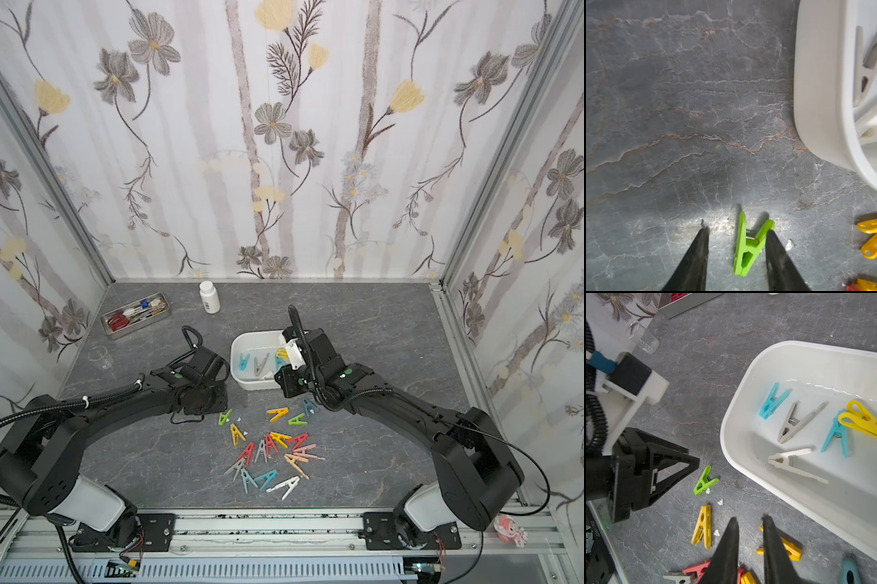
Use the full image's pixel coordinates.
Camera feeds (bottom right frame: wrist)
Q1. gap between jaw tips and the yellow clothespin at (x=863, y=421)? Round it. Use a full sentence.
A1. The yellow clothespin at (x=863, y=421) lies roughly 0.17 meters from the fingertips.

Q2. what sideways move puts the gripper in line with the white storage box at (x=813, y=368)? Round it. Use a full sentence.
A2. Compared with the fingertips, the white storage box at (x=813, y=368) sits off to the side by 0.09 meters right.

Q3. Looking at this photo, what's the depth of the white storage box at (x=813, y=368)? Round it. Use a full sentence.
A3. The depth of the white storage box at (x=813, y=368) is 0.22 meters.

